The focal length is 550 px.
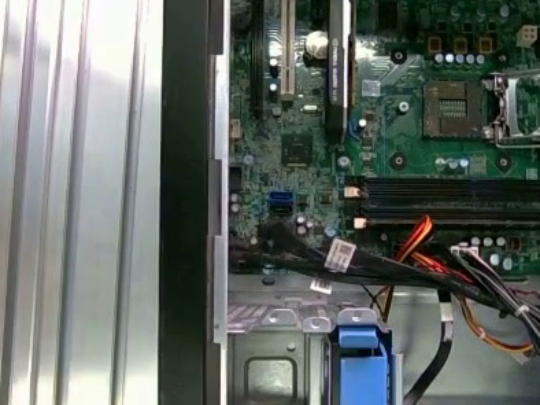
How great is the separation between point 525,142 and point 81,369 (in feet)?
1.165

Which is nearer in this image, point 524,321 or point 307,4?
point 524,321

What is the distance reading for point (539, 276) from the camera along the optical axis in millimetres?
373

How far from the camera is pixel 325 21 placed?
384mm

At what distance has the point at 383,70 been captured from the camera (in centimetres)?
38.7

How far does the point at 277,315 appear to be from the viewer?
23.4 cm

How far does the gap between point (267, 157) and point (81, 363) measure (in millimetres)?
198

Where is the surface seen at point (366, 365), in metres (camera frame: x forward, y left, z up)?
(0.231, -0.042, -0.071)

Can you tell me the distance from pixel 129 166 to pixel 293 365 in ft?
0.607

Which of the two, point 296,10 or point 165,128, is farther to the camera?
point 296,10

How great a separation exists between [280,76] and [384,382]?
22.8 cm

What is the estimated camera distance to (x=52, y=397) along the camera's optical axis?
0.392 meters

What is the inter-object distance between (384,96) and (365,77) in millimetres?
19

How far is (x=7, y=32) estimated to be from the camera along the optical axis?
0.424 meters

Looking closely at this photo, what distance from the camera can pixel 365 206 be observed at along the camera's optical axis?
14.57 inches

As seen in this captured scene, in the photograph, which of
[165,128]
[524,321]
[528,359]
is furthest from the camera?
[528,359]

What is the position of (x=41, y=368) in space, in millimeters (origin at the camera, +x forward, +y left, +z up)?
(395, 162, -119)

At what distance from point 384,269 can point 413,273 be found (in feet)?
0.056

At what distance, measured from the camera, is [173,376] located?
0.714ft

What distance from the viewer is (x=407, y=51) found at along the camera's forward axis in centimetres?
38.7

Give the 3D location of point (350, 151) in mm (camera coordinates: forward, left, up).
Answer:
(382, -57, 35)

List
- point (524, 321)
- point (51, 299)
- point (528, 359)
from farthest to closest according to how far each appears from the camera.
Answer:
1. point (51, 299)
2. point (528, 359)
3. point (524, 321)
